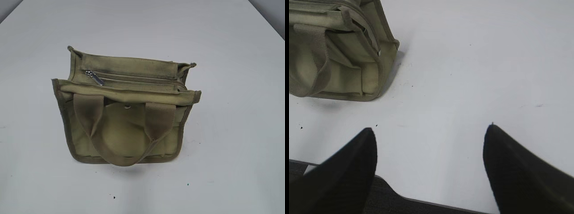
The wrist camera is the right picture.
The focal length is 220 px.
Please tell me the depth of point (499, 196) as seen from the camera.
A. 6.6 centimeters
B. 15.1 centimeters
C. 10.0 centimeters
C
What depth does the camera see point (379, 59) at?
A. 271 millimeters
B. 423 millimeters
B
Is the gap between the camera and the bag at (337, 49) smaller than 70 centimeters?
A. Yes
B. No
A
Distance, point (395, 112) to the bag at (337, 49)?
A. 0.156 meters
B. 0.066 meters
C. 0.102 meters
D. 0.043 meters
A
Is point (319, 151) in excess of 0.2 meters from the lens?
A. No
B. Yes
B
